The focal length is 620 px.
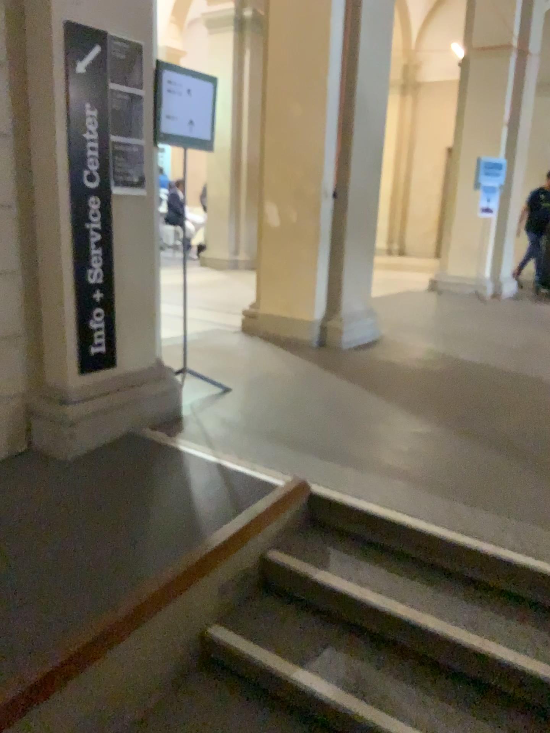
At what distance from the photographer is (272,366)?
4.39 m

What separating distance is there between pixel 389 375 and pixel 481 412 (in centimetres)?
83

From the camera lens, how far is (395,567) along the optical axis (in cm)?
231

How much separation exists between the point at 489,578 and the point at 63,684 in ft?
4.65

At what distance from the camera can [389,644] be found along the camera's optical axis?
2061mm

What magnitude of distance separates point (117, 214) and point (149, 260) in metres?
0.29

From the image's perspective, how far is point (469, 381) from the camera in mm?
4289

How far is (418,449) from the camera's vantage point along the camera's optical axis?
3047 millimetres

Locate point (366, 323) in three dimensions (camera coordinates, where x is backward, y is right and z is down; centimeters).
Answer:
(-489, 72, -32)

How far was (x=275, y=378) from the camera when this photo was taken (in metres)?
4.12

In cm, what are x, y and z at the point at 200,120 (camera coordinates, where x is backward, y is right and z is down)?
(-343, -42, -135)

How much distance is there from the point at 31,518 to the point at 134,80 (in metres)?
1.98

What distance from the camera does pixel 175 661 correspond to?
6.60ft

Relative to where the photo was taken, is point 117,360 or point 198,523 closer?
point 198,523

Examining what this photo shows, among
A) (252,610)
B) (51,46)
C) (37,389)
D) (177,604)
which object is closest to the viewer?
(177,604)

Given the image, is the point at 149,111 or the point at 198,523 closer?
the point at 198,523

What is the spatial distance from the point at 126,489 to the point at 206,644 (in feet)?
2.45

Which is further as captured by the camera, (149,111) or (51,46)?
(149,111)

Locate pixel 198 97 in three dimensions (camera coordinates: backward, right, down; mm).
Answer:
(-3373, -429, -1458)

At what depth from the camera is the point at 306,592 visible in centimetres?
223

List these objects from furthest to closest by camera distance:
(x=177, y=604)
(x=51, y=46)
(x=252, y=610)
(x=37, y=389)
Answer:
(x=37, y=389) > (x=51, y=46) > (x=252, y=610) > (x=177, y=604)

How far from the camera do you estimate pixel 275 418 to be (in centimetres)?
337

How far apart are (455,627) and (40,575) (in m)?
1.36
